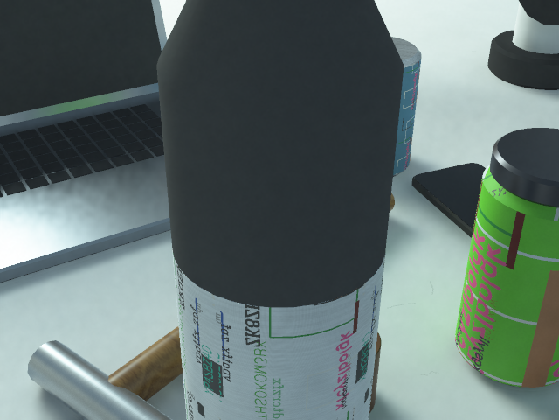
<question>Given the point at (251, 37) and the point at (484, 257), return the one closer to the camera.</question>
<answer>point at (251, 37)</answer>
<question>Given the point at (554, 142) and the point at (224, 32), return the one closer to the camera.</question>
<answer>point at (224, 32)</answer>
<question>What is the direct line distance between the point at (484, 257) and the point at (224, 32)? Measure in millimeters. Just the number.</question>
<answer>244</answer>
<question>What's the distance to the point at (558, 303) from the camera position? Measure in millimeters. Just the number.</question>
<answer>409</answer>
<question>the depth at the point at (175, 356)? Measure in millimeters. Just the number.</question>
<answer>440</answer>
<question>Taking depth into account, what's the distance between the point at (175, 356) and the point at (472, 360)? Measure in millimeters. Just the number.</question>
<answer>180</answer>
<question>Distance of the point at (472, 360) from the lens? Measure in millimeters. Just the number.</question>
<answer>455</answer>
